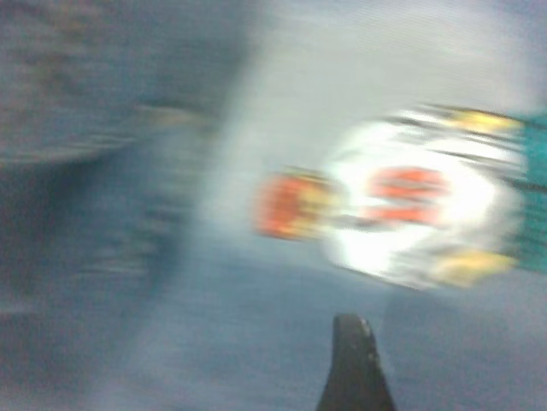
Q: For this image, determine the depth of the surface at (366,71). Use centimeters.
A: That's 20.5 centimeters.
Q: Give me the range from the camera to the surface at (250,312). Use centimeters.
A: The camera is 21.5 centimeters from the surface at (250,312).
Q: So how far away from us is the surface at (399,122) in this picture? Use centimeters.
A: It's 19.8 centimeters away.
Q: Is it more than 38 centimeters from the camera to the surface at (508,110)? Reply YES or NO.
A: NO.
